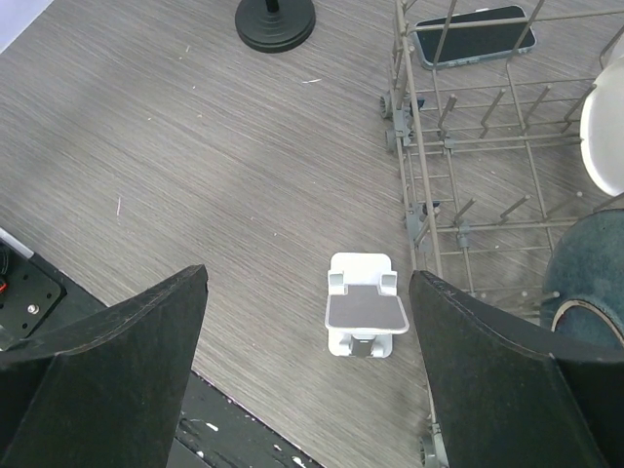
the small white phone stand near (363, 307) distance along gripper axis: 8 cm
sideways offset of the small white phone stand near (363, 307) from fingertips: 4 cm right
